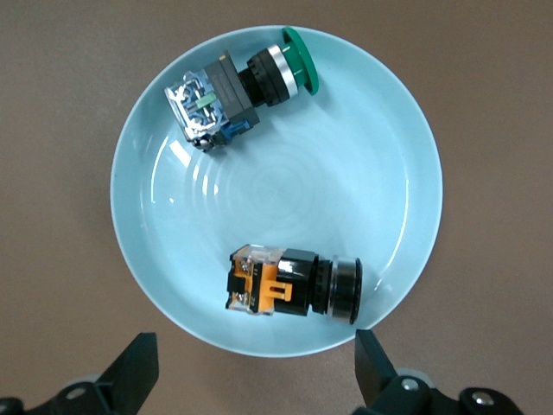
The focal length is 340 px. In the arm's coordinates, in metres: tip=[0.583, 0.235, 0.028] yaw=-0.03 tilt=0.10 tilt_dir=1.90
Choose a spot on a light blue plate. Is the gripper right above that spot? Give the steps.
Light blue plate: pixel (337, 173)
Where the gripper would land: (263, 320)
Error right in the picture ≈ 0.044 m
Error up in the picture ≈ 0.084 m
Picture right, in the arm's axes = (cos(yaw), sin(yaw)) = (cos(-0.03), sin(-0.03)) = (1.000, -0.030)
Picture up, in the arm's axes = (-sin(yaw), cos(yaw)) = (0.030, 1.000)
Move = error right · picture right + error up · picture up = 0.044 · (1.000, -0.030) + 0.084 · (0.030, 1.000) = (0.047, 0.083) m
Target = tip + move = (0.583, 0.235) + (0.047, 0.083) = (0.630, 0.318) m
Distance to move = √(0.047² + 0.083²) = 0.095 m
Lined up (within 0.02 m)? 0.095 ≥ 0.02, so no
